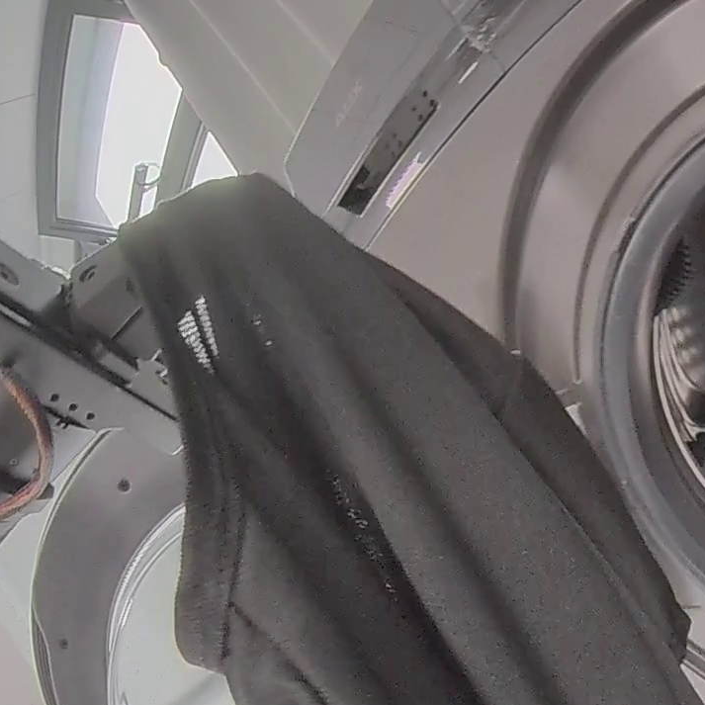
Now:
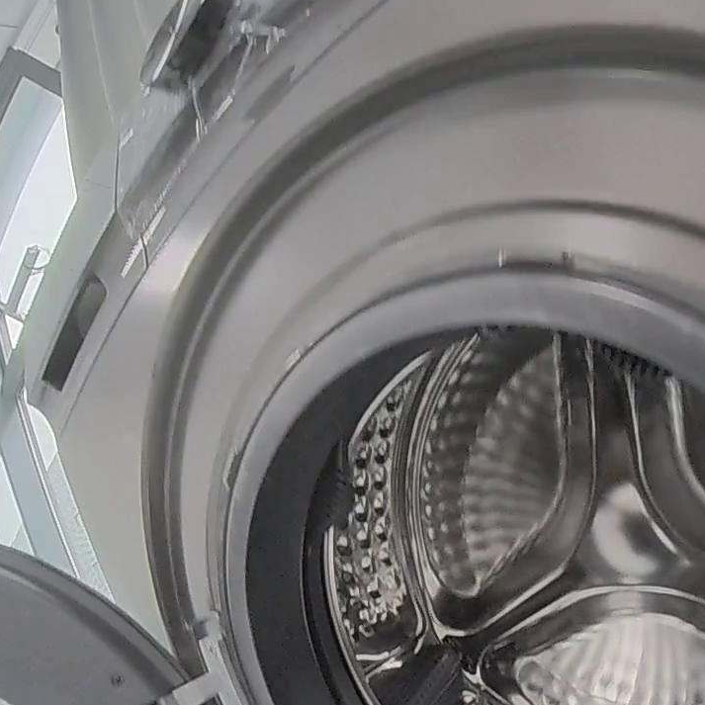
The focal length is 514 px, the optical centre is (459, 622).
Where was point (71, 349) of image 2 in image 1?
[376, 172]
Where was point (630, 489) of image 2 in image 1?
out of view
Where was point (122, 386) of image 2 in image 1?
[463, 189]
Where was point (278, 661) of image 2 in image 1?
[641, 423]
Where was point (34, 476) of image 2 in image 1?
hidden
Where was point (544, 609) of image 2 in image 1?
out of view
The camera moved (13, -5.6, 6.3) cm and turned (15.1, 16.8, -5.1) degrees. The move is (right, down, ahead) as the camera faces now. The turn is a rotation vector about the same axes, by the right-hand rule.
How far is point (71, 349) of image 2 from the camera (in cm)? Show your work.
In image 1: (376, 172)
Lens distortion: too large to triangulate
Depth by eye ≈ 25.8 cm
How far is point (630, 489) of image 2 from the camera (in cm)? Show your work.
In image 1: out of view, so can't triangulate
Depth by eye ≈ 40.1 cm
